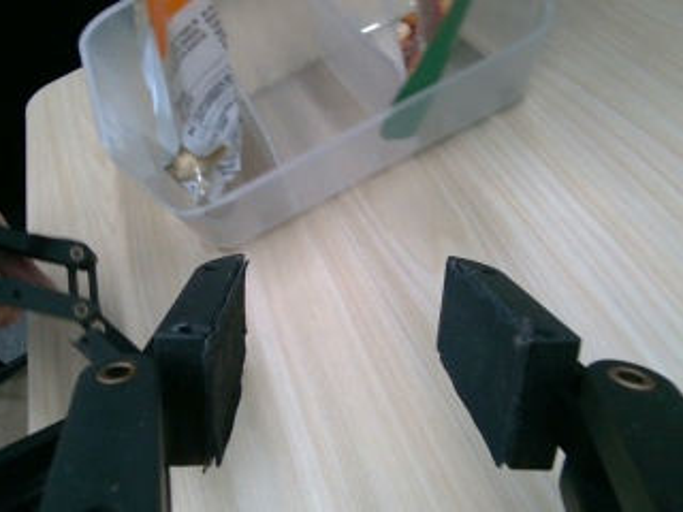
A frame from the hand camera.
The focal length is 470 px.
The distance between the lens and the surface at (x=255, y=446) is 0.215 m.
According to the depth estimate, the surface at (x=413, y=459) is 0.200 m from the camera.
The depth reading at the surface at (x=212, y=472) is 0.212 m.
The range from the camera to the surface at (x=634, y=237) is 0.231 m.
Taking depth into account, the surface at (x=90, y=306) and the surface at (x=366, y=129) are 0.150 m apart.
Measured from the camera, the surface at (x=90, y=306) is 0.175 m away.
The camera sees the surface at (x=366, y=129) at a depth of 0.232 m.
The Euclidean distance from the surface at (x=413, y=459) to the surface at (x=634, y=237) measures 0.147 m.
